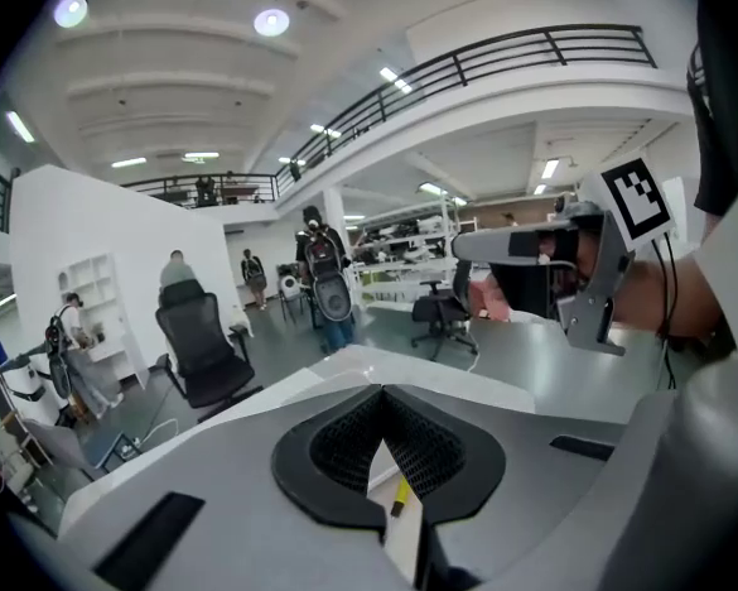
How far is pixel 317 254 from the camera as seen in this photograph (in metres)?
1.77

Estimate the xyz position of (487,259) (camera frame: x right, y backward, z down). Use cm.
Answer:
(9.6, -13.8, -2.9)

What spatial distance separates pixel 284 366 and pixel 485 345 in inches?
85.42

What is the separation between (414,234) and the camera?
255.4cm

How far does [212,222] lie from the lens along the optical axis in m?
2.57

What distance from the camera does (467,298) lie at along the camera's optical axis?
1521 mm

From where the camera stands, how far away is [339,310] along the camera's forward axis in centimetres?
186.1

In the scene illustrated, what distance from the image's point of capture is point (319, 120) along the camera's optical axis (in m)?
4.69

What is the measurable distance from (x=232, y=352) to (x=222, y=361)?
115mm

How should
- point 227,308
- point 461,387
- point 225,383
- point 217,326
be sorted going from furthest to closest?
point 227,308, point 217,326, point 225,383, point 461,387

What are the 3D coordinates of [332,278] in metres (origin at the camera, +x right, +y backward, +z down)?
(-0.355, -1.827, -0.165)

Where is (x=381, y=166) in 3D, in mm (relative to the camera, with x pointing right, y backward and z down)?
(182, -2650, -2042)

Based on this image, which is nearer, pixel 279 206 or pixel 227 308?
pixel 227 308

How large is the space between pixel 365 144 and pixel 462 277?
243.1 cm

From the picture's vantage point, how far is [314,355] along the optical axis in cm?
214.5

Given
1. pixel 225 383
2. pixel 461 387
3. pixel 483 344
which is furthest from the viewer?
pixel 483 344

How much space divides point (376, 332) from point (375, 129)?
2.92m

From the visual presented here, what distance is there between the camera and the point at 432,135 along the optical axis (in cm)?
189.3

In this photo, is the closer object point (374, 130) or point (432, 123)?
point (432, 123)

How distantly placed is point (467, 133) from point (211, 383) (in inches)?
141.80

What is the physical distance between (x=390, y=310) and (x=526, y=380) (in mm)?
2345

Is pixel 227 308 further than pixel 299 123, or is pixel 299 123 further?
pixel 299 123

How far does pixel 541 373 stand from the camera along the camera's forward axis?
115.4 centimetres
